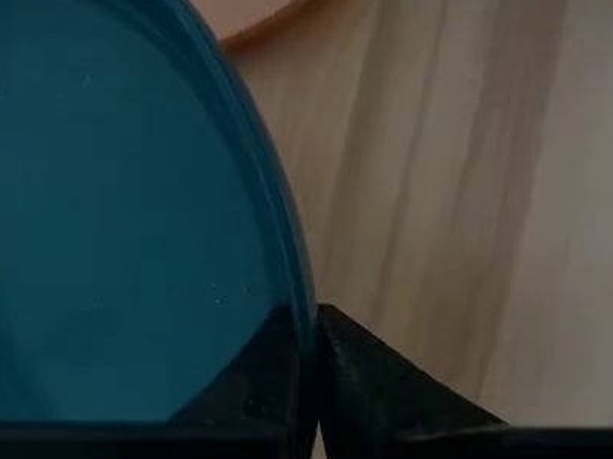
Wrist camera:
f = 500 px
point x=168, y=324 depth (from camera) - 12.8 centimetres
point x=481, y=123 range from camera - 22.1 centimetres
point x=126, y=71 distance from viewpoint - 12.3 centimetres
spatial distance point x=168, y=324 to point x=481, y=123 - 16.1 centimetres
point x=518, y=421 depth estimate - 20.4 centimetres
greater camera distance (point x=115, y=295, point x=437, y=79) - point x=437, y=79
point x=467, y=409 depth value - 6.5 centimetres
